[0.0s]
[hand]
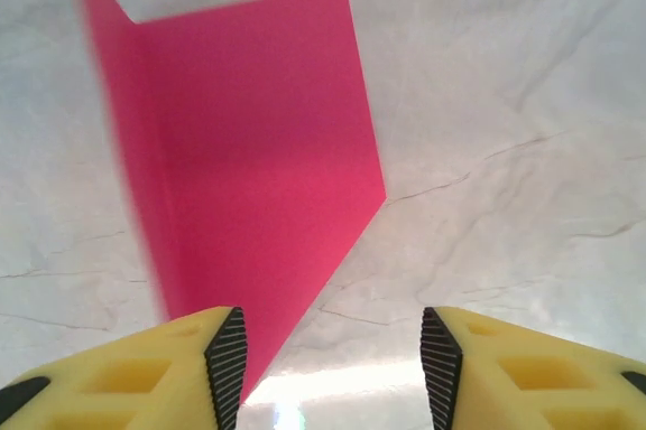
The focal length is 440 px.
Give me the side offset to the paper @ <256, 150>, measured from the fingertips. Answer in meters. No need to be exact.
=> 0.03 m left
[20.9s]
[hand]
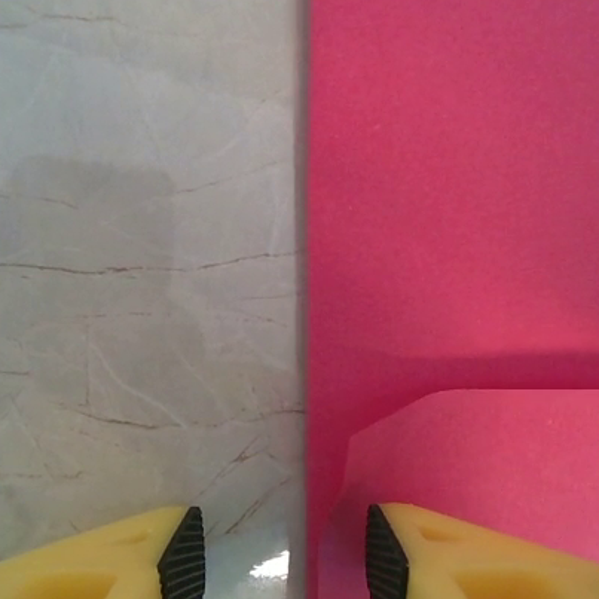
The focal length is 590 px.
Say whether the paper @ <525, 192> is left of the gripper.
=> no
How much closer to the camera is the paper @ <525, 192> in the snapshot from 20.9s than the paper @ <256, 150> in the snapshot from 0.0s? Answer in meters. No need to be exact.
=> 0.09 m
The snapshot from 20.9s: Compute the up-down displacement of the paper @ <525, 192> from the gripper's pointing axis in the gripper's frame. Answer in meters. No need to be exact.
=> 0.05 m up
